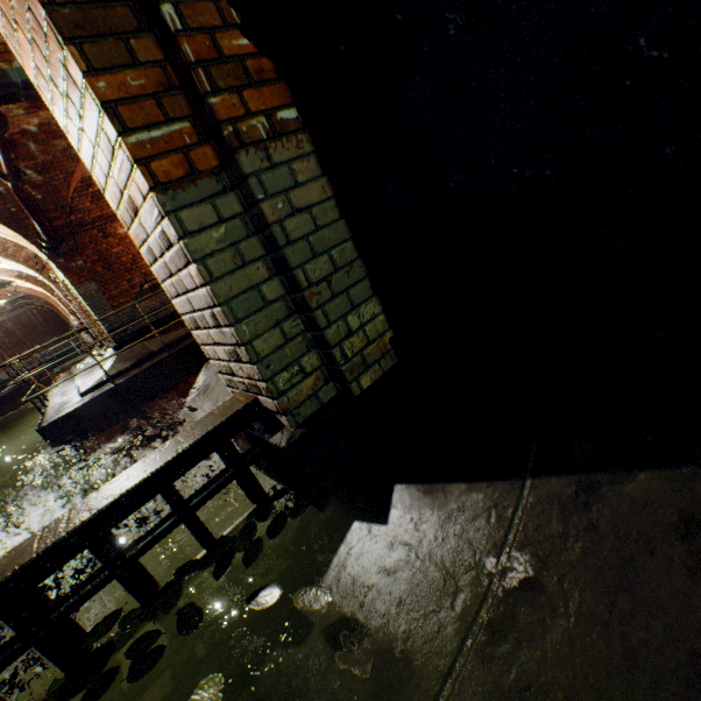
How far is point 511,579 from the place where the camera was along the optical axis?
107 cm

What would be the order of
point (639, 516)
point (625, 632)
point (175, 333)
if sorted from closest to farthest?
point (625, 632) → point (639, 516) → point (175, 333)

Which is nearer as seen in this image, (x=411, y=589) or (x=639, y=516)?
(x=639, y=516)

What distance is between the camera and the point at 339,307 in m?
1.67

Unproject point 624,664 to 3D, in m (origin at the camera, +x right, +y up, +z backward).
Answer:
(0.62, -0.71, -0.83)

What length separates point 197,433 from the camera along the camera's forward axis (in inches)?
67.9

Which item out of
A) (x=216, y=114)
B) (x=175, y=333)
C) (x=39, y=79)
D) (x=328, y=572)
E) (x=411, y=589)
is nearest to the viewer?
(x=411, y=589)

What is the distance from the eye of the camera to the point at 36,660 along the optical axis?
1922 mm

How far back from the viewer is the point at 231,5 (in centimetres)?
135

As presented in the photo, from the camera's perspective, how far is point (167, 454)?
5.43 feet

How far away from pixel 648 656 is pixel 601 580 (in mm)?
158

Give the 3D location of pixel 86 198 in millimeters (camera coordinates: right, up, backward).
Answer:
(-6571, 3776, -9369)

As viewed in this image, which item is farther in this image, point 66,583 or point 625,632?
point 66,583

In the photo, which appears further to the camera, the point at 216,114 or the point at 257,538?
the point at 257,538

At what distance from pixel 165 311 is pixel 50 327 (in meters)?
25.2

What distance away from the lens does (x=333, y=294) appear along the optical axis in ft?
5.40

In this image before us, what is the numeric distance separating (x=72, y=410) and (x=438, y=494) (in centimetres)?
837

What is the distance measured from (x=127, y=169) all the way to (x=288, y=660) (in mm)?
1847

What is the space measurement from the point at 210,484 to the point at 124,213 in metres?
1.34

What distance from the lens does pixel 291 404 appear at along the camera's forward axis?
1.70 meters

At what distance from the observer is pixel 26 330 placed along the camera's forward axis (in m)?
27.6

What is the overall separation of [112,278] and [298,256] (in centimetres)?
1021

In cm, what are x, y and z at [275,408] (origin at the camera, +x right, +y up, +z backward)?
(-35, -27, -173)
